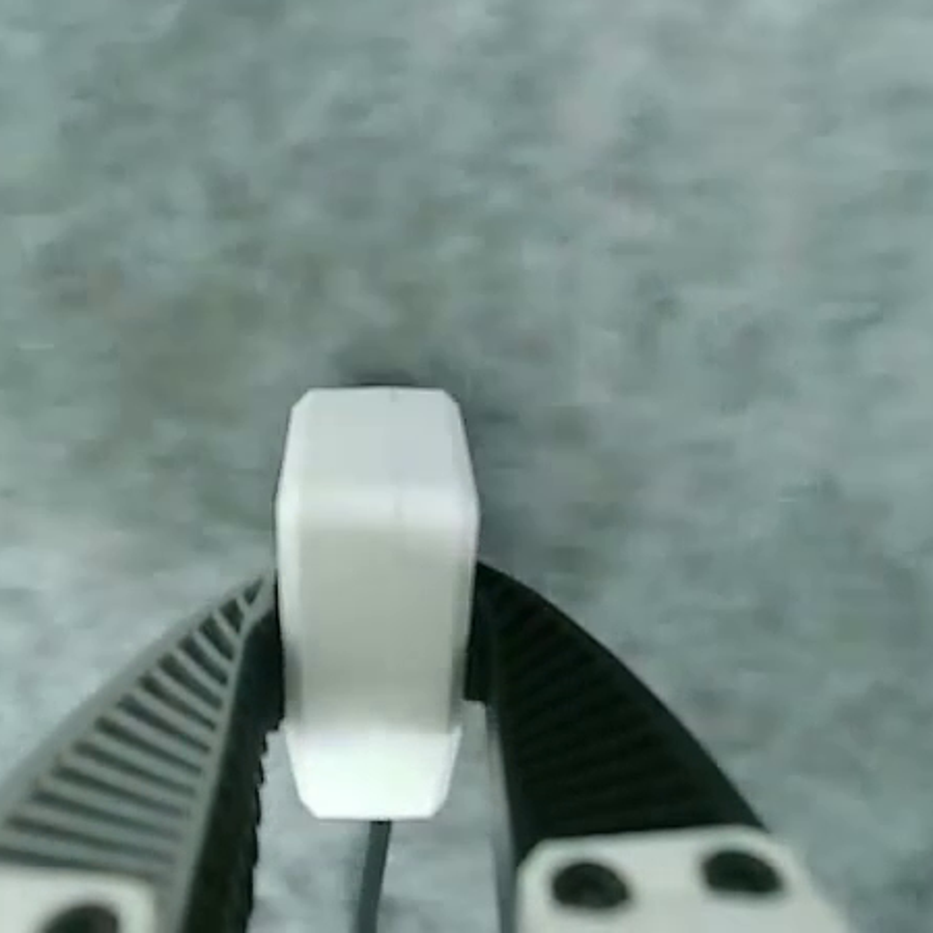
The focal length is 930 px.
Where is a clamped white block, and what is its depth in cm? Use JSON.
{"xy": [372, 519], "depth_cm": 10.1}
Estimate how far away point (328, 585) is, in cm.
10.5
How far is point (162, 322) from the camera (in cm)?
12.4
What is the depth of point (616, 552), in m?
0.125
